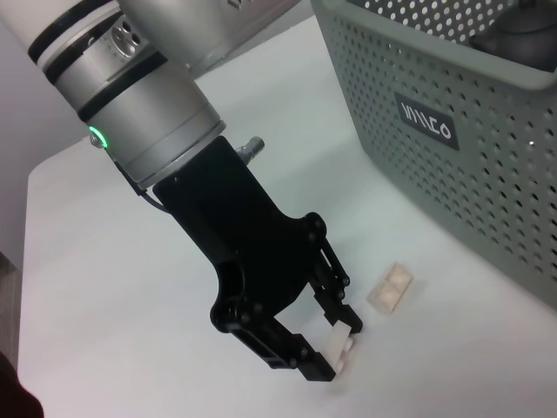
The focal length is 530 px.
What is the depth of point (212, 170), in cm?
24.3
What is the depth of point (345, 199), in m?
0.436
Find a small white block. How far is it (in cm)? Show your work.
Location: (384, 298)
Edge pixels: (375, 308), (407, 271)
Size in pixels = sqrt((407 - 375)**2 + (308 - 271)**2) = 49 px
Actual size ~ 3.3 cm
Distance = focal length * actual size / size in pixels = 530 * 3.3 / 49 = 35.7 cm
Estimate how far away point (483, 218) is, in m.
0.306
